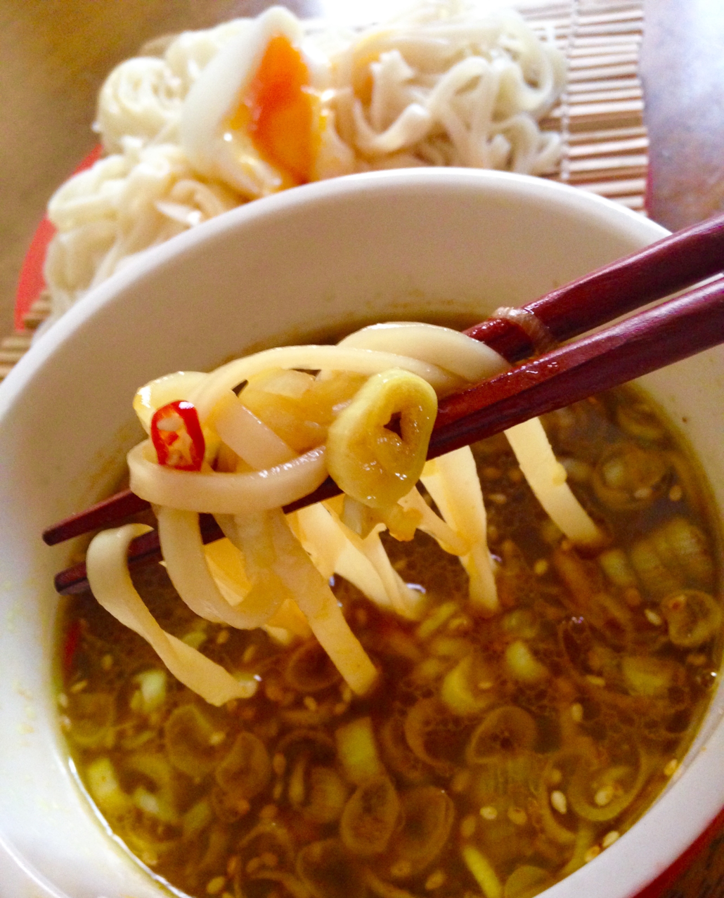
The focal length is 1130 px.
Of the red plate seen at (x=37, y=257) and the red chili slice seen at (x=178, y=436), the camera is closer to the red chili slice.
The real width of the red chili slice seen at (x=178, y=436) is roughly 0.3 inches.
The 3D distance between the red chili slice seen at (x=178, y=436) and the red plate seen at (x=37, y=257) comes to 8.1 inches.
